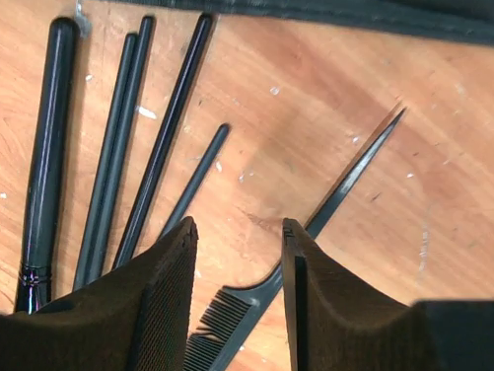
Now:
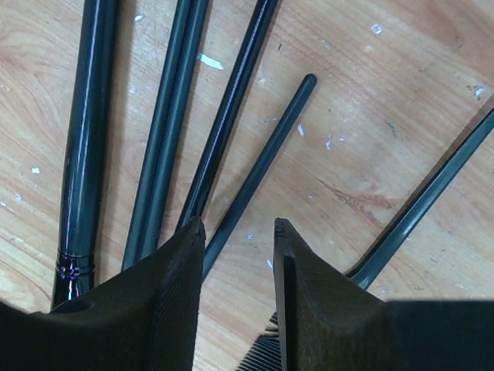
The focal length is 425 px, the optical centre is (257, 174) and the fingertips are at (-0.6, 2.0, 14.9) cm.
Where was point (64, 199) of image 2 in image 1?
[26, 218]
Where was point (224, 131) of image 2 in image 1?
[157, 166]
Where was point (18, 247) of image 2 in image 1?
out of view
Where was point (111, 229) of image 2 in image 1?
[66, 244]
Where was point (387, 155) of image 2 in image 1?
[287, 187]
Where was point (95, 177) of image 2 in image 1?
[52, 200]
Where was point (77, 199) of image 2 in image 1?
[37, 218]
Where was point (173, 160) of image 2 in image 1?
[117, 187]
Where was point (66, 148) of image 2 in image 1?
[29, 177]
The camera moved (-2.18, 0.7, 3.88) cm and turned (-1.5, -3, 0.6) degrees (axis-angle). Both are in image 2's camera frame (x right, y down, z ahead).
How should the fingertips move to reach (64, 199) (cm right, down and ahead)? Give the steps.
In image 1: (26, 218)
Lens distortion: small
Without the rotation = (26, 218) rotated by (1.5, 3, -0.6) degrees = (55, 208)
Parallax in x = 55 - 64 = -9 px, too small to triangulate
Depth: about 15.2 cm
Right of the camera = (x - centre x) * depth / focal length = (64 - 257) * 15.2 / 425 = -6.9 cm
Down from the camera = (y - centre y) * depth / focal length = (199 - 174) * 15.2 / 425 = 0.9 cm
From the fingertips = (right, down, depth) - fingertips = (-6.9, 0.9, 15.2) - (-0.6, 2.0, 14.9) = (-6.3, -1.1, 0.3) cm
Between the fingers? no
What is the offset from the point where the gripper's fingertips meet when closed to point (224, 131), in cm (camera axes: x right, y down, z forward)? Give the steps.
In image 1: (157, 166)
Lens distortion: small
Without the rotation = (157, 166) rotated by (1.5, 3, -0.6) degrees = (180, 156)
Parallax in x = 180 - 224 = -44 px
Pixels from centre = 180 - 257 = -77 px
Depth = (focal length * move right - pixels from centre * move ahead) / parallax = (425 * (-2.18) - (-77) * 3.88) / (-44) = (-926.5 - (-298.76)) / (-44) = -627.74 / (-44) = 14.3 cm
Right of the camera = (x - centre x) * depth / focal length = (224 - 257) * 14.3 / 425 = -1.1 cm
Down from the camera = (y - centre y) * depth / focal length = (131 - 174) * 14.3 / 425 = -1.4 cm
From the fingertips = (right, down, depth) - fingertips = (-1.1, -1.4, 14.3) - (-0.6, 2.0, 14.9) = (-0.5, -3.4, -0.6) cm
Between the fingers? no
